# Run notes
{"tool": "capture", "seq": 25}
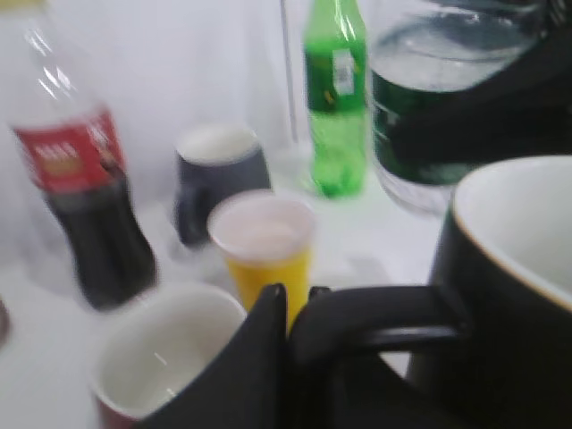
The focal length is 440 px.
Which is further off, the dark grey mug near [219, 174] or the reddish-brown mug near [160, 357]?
dark grey mug
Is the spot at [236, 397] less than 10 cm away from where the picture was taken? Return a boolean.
true
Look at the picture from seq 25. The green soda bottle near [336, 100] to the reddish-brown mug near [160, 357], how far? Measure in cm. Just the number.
26.7
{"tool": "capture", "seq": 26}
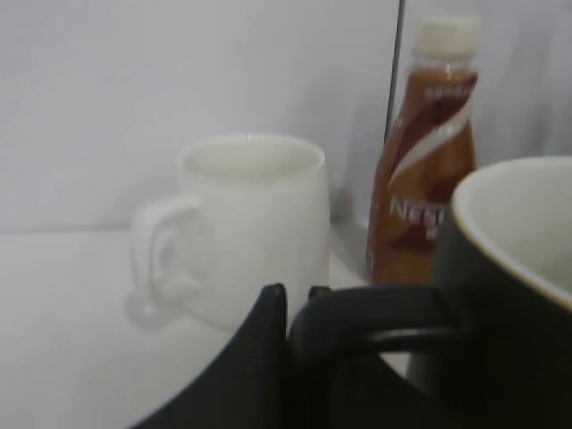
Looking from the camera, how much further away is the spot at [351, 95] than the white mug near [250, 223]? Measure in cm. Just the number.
11.2
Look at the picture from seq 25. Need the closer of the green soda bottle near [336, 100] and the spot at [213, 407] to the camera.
spot at [213, 407]
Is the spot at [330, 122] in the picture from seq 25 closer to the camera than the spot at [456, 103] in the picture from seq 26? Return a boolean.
false
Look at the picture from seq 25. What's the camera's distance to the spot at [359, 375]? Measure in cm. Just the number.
7.5
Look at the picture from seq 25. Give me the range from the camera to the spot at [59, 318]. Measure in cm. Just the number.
35.0
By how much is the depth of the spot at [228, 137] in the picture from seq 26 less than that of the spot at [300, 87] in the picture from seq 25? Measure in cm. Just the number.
29.3
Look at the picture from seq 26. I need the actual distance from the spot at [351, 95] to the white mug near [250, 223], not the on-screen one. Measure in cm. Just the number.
15.7
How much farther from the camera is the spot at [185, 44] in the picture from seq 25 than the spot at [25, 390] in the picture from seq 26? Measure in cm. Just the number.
25.4
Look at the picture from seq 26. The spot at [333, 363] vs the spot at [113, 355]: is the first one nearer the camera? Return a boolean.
true
